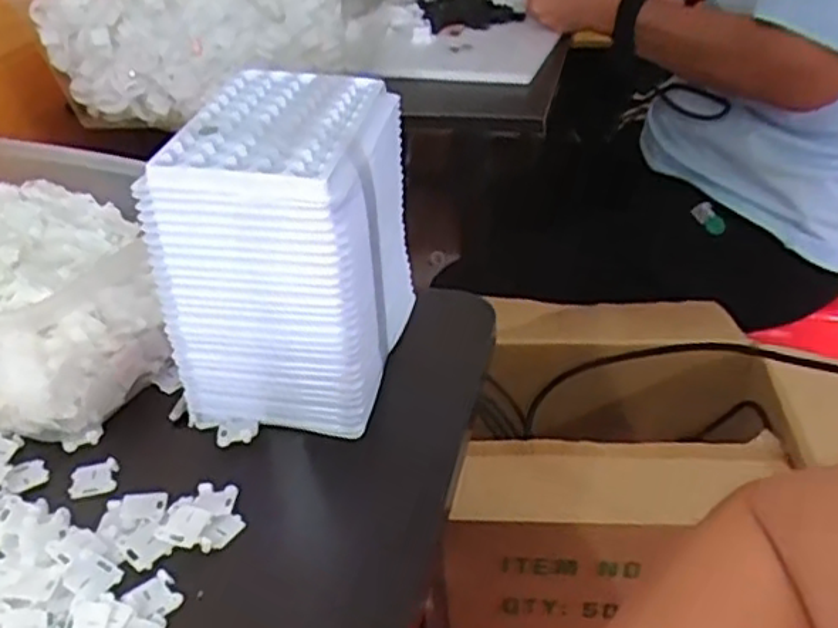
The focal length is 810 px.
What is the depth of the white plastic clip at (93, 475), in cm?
40.1
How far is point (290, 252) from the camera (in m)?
0.389
